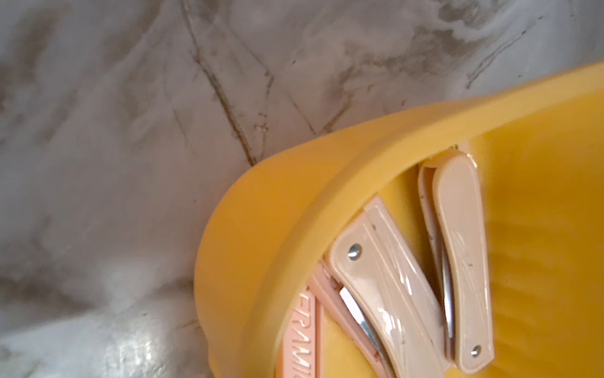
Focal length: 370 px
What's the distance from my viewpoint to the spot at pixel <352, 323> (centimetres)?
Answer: It's roughly 14.7 cm from the lens.
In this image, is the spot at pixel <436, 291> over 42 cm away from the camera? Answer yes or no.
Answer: No.
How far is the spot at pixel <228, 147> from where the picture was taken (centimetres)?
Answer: Its depth is about 12.1 cm.
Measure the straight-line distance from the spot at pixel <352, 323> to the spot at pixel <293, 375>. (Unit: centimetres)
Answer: My estimate is 2.9 cm.
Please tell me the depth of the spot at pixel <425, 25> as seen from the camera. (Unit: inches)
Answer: About 6.3 in from the camera.
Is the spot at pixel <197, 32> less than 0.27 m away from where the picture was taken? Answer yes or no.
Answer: Yes.
